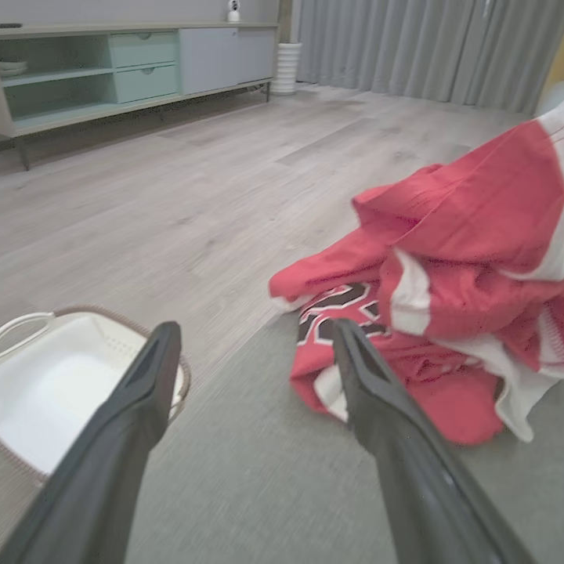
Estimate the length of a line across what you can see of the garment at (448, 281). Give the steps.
Real size ≈ 15.3 cm
Edge pixels: (403, 180), (520, 439)
Size in the image = √((520 − 403)² + (439 − 180)²) = 284 px
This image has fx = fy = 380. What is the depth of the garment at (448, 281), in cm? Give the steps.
Distance from the camera = focal length × real size / size in the image = 380 × 15.3 / 284 = 20.5 cm
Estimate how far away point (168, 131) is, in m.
2.140
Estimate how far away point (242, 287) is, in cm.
97.7
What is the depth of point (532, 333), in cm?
23.6
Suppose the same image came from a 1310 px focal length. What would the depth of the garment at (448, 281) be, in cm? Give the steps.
Distance from the camera = focal length × real size / size in the image = 1310 × 15.3 / 284 = 70.6 cm
